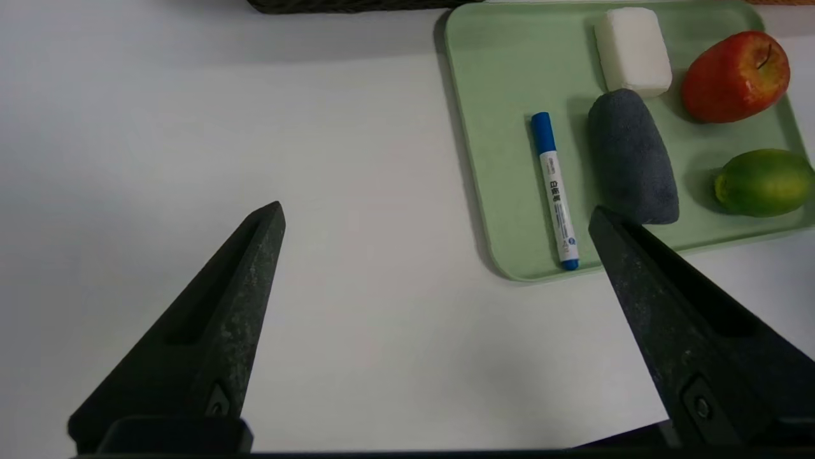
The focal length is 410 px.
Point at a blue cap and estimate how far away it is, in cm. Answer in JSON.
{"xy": [542, 123], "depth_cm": 37.5}
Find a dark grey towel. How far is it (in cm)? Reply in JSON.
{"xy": [629, 153], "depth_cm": 35.4}
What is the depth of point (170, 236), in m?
0.32
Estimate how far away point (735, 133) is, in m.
0.43
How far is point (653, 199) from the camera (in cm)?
34.1
